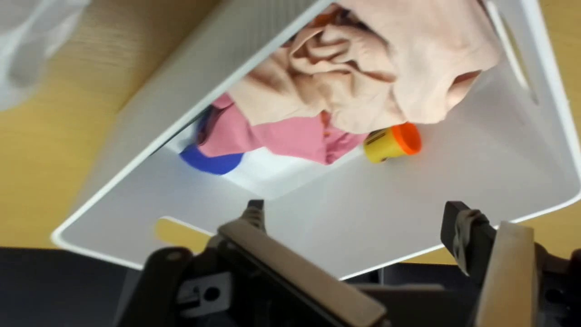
which is nearer, the smooth pink cloth located at column 291, row 136 or pixel column 406, row 74
pixel column 406, row 74
From where this photo was taken, how far away is pixel column 547, row 274? [meters]
about 0.093 meters
how far apart pixel column 362, row 180 and the smooth pink cloth located at column 291, row 136
[meters]
about 0.124 meters
what is distance of pixel column 362, row 180 to the camera
[meters]
about 0.447 meters
dist pixel column 367, row 257 to pixel column 547, row 274? [meters]
about 0.308 meters
Pixel column 367, row 257 or pixel column 556, row 164, which one's closer?
pixel column 556, row 164
Camera distance of pixel column 233, row 172? [meters]
about 0.493 meters
